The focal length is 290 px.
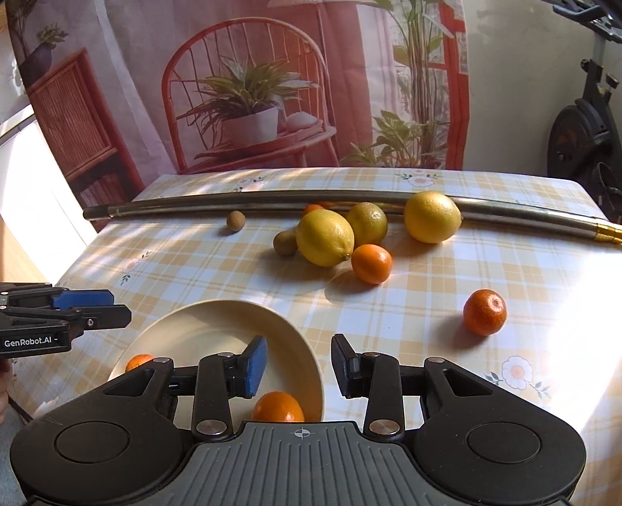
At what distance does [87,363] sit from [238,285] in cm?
21.3

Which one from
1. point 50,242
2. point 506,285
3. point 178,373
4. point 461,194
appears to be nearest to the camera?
point 178,373

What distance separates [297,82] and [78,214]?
1.124 m

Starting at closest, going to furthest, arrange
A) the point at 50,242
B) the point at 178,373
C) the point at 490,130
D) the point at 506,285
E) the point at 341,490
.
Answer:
the point at 341,490, the point at 178,373, the point at 506,285, the point at 50,242, the point at 490,130

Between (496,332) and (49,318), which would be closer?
(49,318)

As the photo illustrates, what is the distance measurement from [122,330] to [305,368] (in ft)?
0.761

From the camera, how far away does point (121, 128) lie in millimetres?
561

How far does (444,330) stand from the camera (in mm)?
227

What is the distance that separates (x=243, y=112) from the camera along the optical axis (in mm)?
650

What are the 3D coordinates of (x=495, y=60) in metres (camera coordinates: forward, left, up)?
(0.872, -0.803, 0.846)

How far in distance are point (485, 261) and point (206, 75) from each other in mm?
667

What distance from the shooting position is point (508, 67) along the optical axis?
2.846ft

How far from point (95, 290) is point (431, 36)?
95.8 cm

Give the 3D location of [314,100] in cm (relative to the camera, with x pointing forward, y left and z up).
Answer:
(69.0, -1.2, 39.6)

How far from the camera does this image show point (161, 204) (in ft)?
1.510

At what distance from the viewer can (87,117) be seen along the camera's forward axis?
0.500 meters

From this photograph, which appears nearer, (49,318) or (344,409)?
(49,318)

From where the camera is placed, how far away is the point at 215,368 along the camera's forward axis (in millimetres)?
83

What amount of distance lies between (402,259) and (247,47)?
23.59 inches

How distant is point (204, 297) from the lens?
30.6cm

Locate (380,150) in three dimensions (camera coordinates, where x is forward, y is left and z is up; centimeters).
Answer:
(84.0, -21.0, 31.4)

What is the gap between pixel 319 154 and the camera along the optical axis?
30.88 inches

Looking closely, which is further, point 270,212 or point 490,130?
point 490,130
